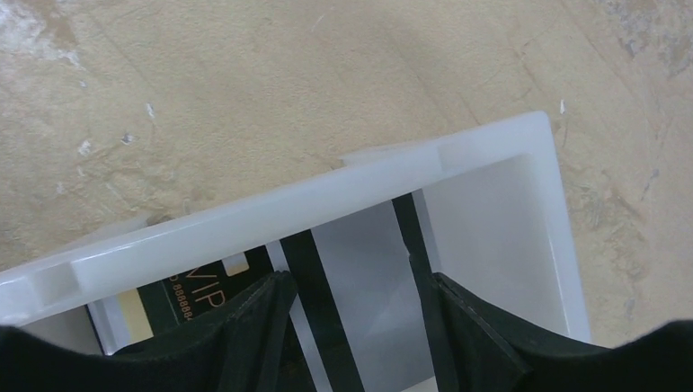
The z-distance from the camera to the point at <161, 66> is 0.148 m.
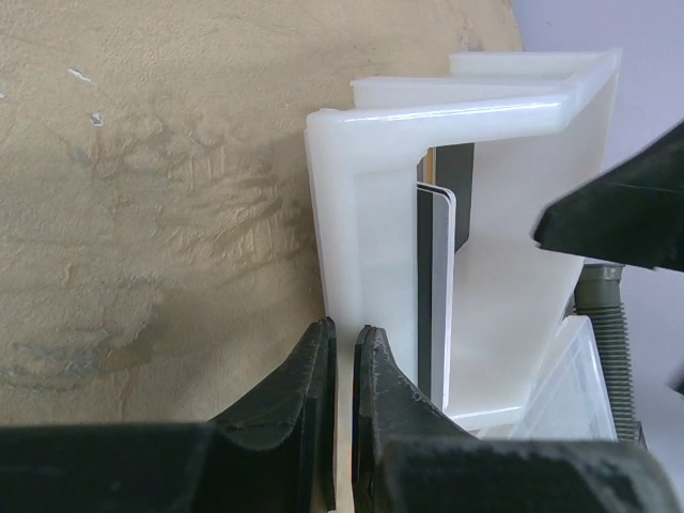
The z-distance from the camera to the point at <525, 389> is 0.169 m.
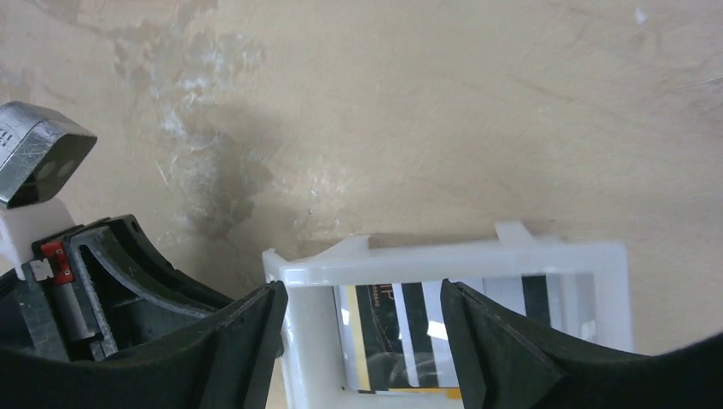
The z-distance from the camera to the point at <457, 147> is 0.221 m.
